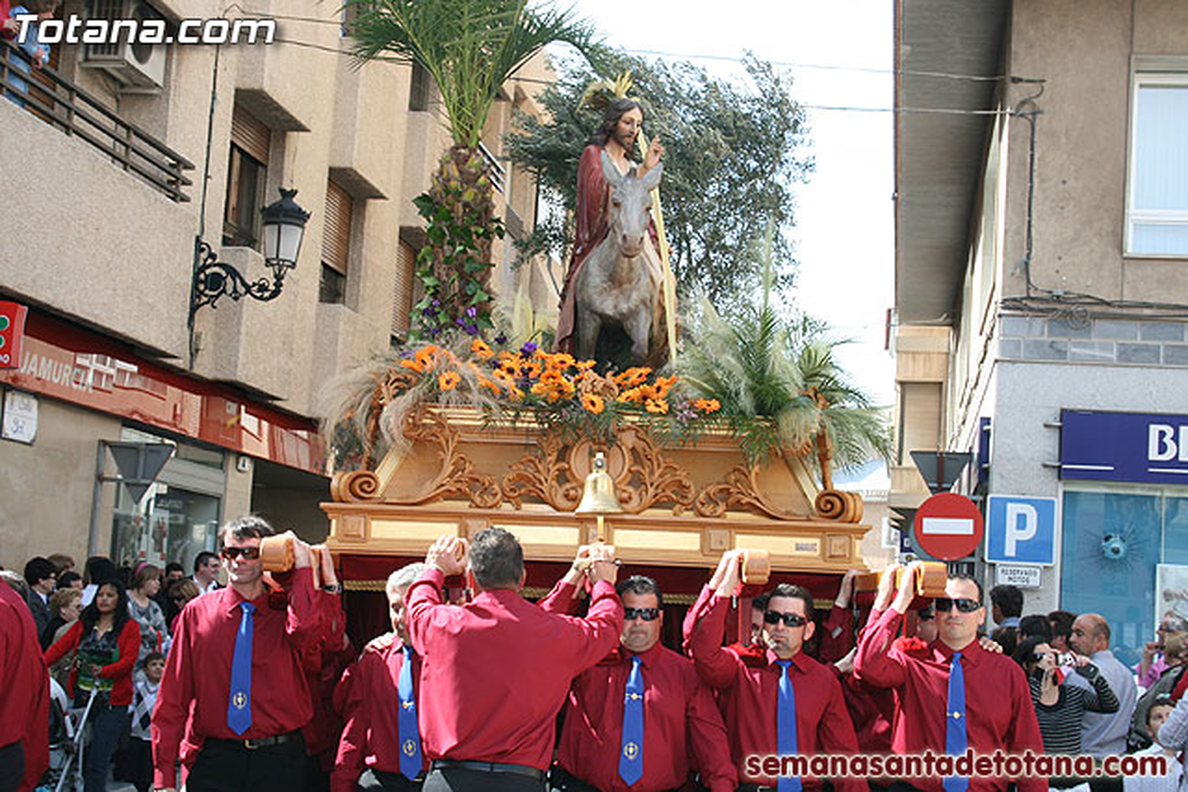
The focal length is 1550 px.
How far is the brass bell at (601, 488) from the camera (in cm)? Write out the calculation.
Edge pixels: (598, 451), (598, 517)
Real span ≈ 29.7 cm
Apparent span = 517 - 451 = 66 px
Depth = focal length · real span / apparent span = 1550 · 29.7 / 66 = 697.5 cm
